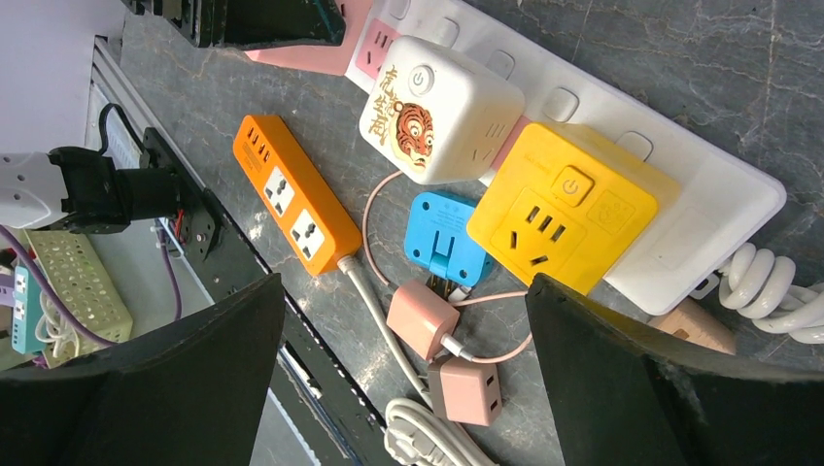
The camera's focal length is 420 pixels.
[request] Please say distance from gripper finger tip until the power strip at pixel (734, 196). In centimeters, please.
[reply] 14.7 cm.
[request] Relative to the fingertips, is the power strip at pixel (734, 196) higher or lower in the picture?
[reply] Higher.
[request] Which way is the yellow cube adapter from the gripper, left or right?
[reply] Right.
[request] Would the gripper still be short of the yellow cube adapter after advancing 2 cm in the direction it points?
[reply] Yes.
